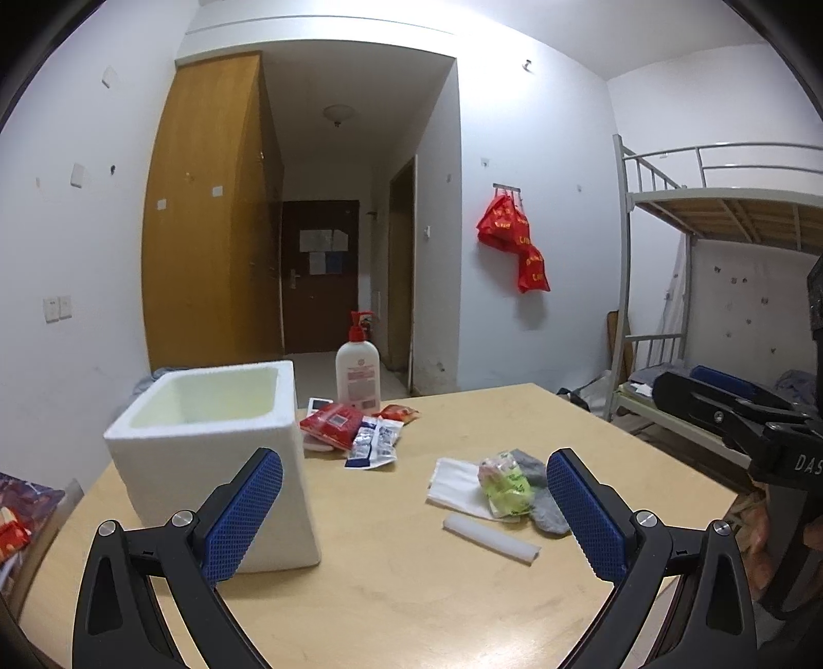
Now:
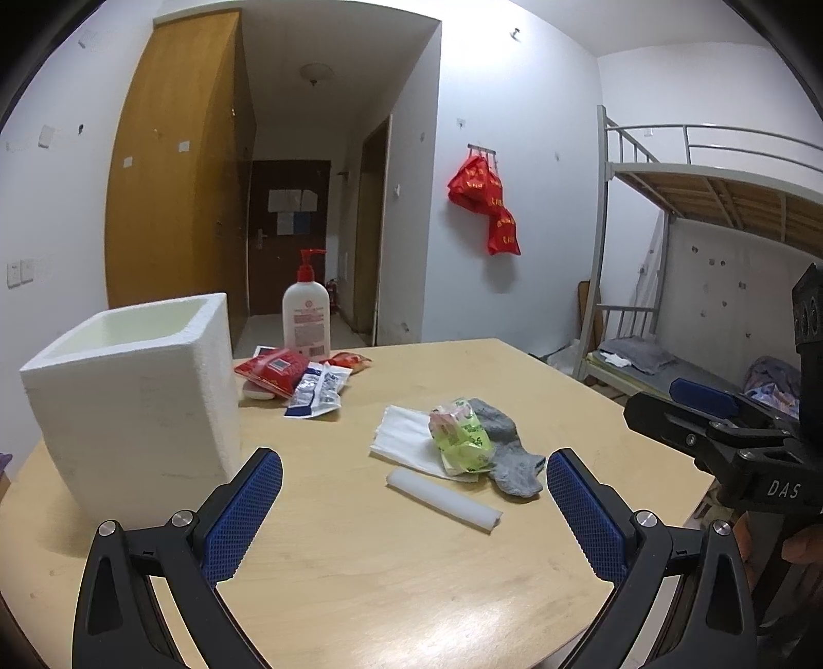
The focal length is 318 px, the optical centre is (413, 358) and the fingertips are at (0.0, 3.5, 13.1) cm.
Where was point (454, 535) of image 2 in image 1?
[500, 567]
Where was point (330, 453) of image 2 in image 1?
[390, 501]
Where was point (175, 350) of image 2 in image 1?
[273, 432]
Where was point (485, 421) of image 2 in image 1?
[526, 469]
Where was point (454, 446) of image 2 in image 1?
[499, 493]
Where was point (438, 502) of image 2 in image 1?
[486, 540]
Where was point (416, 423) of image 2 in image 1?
[466, 473]
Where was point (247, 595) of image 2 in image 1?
[324, 623]
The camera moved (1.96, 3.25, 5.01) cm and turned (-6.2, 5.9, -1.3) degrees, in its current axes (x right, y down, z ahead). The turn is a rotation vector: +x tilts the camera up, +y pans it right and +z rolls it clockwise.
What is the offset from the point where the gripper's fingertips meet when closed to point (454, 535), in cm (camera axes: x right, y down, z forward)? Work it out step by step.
Same point in image 1: (500, 567)
Lens distortion: too large to triangulate
Estimated depth ≈ 22.9 cm
Right of the camera ≈ 3.4 cm
Down from the camera ≈ 14.4 cm
From the fingertips = (right, down, depth) - fingertips = (3.4, 14.4, 22.9) - (0.0, 3.5, 13.1) = (3.4, 10.9, 9.8) cm
Would the fingertips close on that exact spot? no
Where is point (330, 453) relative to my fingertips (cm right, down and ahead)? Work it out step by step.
Same point in image 1: (390, 501)
Lens distortion: too large to triangulate
Estimated depth ≈ 32.2 cm
Right of the camera ≈ -8.9 cm
Down from the camera ≈ 10.2 cm
From the fingertips = (right, down, depth) - fingertips = (-8.9, 10.2, 32.2) - (0.0, 3.5, 13.1) = (-8.9, 6.7, 19.1) cm
Would the fingertips close on that exact spot? no
